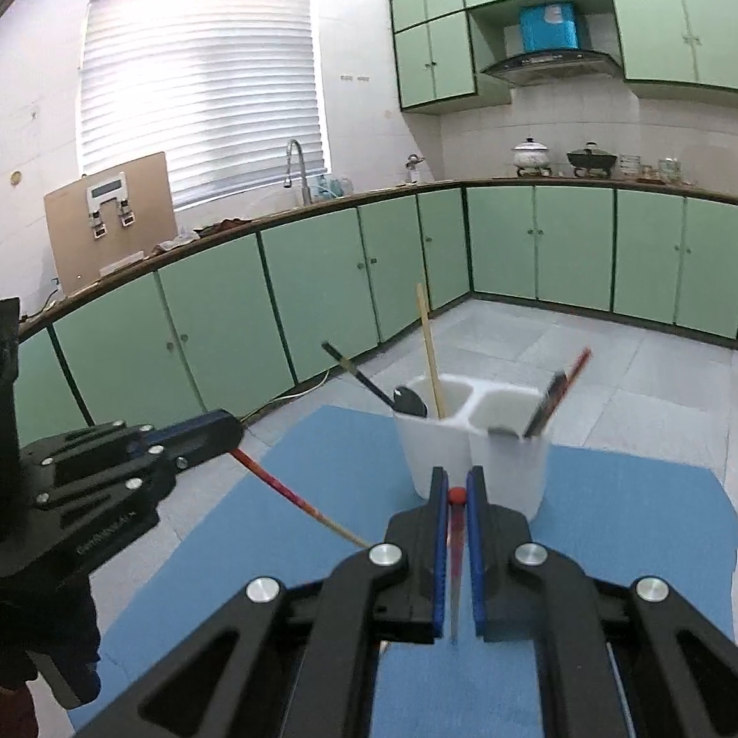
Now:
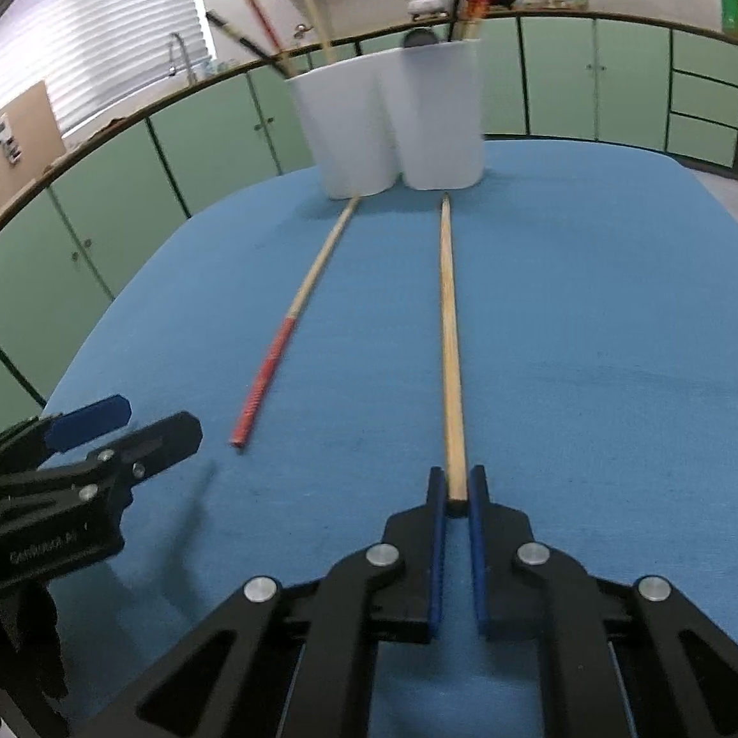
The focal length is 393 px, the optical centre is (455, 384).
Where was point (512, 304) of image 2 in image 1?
[519, 665]
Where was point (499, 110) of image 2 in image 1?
[587, 284]
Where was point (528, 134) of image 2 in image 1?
[611, 311]
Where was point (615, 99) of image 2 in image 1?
[696, 283]
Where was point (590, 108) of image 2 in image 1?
[671, 291]
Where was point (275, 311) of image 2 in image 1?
hidden
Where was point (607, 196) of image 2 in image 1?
[625, 554]
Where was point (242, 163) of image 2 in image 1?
[341, 299]
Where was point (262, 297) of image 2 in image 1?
hidden
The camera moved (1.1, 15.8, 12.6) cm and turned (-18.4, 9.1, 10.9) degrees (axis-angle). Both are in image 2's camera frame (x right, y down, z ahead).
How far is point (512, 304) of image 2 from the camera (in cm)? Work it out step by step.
In image 1: (519, 665)
Lens distortion: too large to triangulate
Depth by eye ≈ 18.2 cm
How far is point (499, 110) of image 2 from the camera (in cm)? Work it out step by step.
In image 1: (587, 284)
Lens distortion: too large to triangulate
Depth by eye ≈ 165.8 cm
